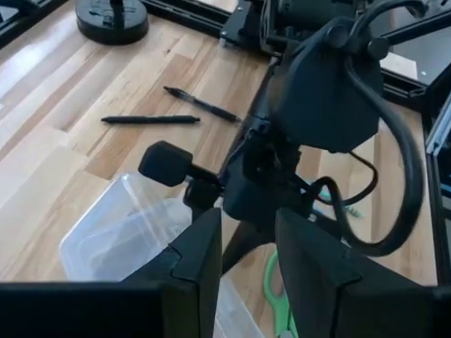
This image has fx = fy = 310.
<question>By how much, and which way, is the dark pen at x=178, y=93 off to the side of the gripper?</question>
<answer>0.089 meters left</answer>
<question>Tell me the distance from the viewpoint to the dark pen at x=178, y=93.</question>
<answer>0.499 meters</answer>
